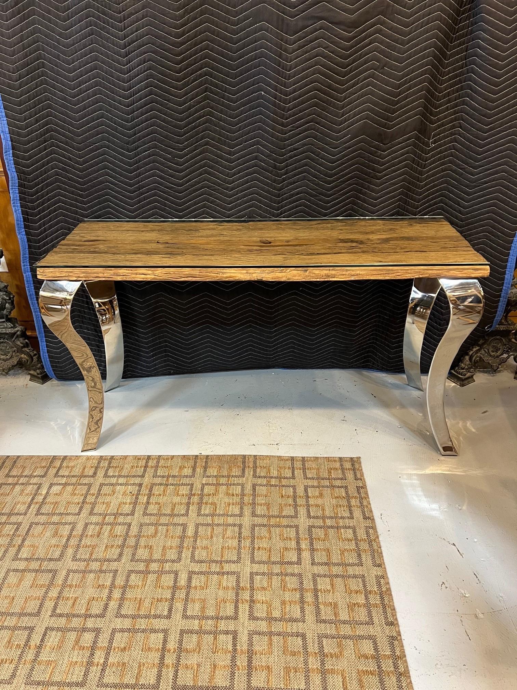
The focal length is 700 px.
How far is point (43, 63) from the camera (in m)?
2.62
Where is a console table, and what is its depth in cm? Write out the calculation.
Location: (265, 262)
Edge pixels: (37, 272), (482, 276)
Apparent size = √((482 - 37)² + (276 - 272)²) = 445 px
True size ≈ 164.5 cm
Distance from the camera = focal length · true size / apparent size = 700 · 164.5 / 445 = 258.8 cm
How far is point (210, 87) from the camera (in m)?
2.68
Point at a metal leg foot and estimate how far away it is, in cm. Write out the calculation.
Location: (447, 351)
Edge pixels: (440, 452), (465, 279)
Apparent size = √((465 - 440)² + (452 - 279)²) = 175 px
True size ≈ 64.3 cm
Distance from the camera = focal length · true size / apparent size = 700 · 64.3 / 175 = 257.2 cm
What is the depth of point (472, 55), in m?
2.62
